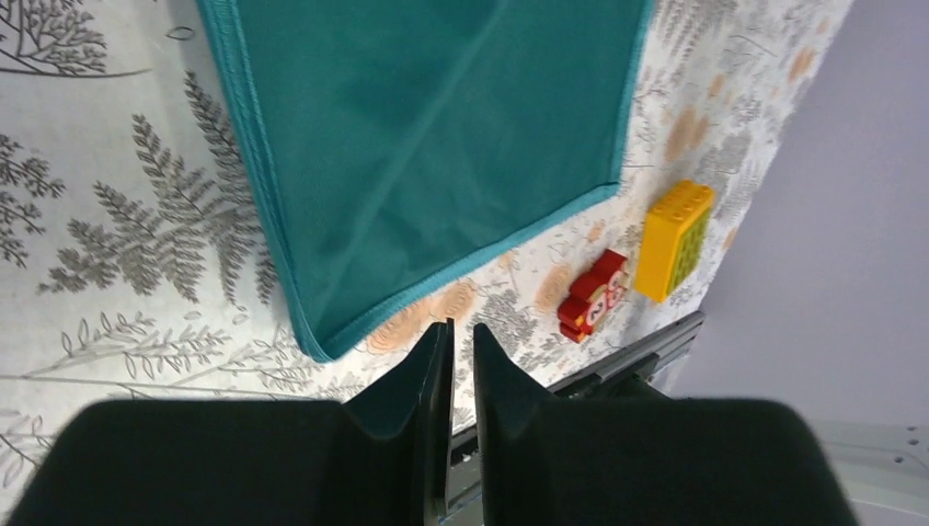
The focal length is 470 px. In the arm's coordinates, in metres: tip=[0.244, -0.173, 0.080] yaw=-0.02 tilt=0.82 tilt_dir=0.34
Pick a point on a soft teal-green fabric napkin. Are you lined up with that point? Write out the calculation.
Soft teal-green fabric napkin: at (431, 112)
Spot straight below the gripper: (348, 249)
Offset right in the picture ≈ 0.047 m
Offset up in the picture ≈ 0.044 m
Picture right, in the arm's axes = (cos(yaw), sin(yaw)) = (cos(-0.02), sin(-0.02)) = (1.000, -0.020)
Picture up, in the arm's axes = (-sin(yaw), cos(yaw)) = (0.020, 1.000)
Move = offset right × picture right + offset up × picture up = 0.047 × (1.000, -0.020) + 0.044 × (0.020, 1.000) = (0.048, 0.043) m
Target = tip + move = (0.244, -0.173) + (0.048, 0.043) = (0.292, -0.130) m
Distance to move = √(0.048² + 0.043²) = 0.064 m
Lined up (within 0.02 m)? 0.064 ≥ 0.02, so no
